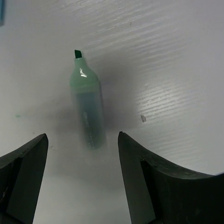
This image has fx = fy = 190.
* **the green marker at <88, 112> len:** 9.1 centimetres
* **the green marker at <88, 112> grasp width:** 2.5 centimetres
